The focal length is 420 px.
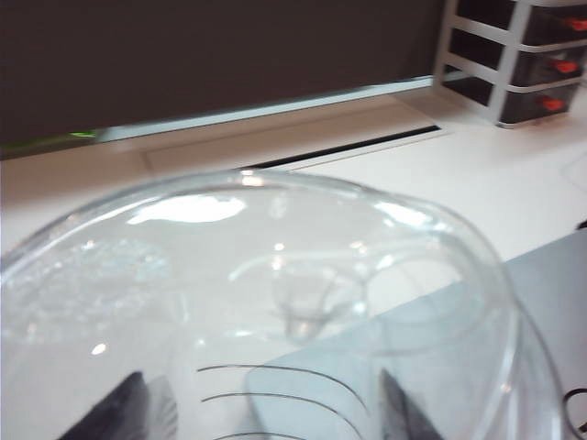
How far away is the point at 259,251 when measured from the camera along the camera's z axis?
1.071 feet

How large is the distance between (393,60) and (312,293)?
0.452 meters

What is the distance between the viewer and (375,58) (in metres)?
0.599

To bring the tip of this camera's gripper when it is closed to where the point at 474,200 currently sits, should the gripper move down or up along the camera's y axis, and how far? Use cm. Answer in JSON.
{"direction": "up", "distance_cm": 5.9}

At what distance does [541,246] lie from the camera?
335mm

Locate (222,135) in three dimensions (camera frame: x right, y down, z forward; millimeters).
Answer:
(-101, -110, 534)

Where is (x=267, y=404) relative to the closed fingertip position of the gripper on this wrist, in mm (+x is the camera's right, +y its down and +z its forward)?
(-8, 57, 121)

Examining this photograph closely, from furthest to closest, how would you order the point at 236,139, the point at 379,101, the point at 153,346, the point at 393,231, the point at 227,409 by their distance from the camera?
the point at 379,101
the point at 236,139
the point at 393,231
the point at 153,346
the point at 227,409

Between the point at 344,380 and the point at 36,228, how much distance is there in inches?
12.14

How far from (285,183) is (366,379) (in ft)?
0.730

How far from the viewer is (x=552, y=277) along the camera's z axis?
30.7 cm

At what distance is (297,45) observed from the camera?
539mm

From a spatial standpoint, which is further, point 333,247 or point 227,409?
point 333,247

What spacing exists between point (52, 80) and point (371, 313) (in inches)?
16.24

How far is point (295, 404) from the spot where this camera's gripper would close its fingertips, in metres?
0.134

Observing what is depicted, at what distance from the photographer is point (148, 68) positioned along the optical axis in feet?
1.569

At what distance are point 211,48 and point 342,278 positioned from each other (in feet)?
1.120

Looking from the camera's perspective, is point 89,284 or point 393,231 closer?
point 89,284

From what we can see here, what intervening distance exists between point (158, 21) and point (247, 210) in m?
0.246

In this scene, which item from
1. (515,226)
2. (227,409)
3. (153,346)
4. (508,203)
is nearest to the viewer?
(227,409)

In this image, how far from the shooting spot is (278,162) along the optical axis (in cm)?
47.9

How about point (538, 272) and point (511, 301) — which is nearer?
point (511, 301)

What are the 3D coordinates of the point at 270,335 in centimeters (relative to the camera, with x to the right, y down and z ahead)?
(-1.9, 7.0, 25.4)

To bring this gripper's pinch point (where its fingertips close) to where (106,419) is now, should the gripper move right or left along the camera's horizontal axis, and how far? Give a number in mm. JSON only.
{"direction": "left", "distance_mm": 28}

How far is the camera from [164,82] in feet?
1.627

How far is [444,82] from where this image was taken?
63.7 centimetres

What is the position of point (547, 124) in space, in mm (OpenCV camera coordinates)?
(337, -133, 574)
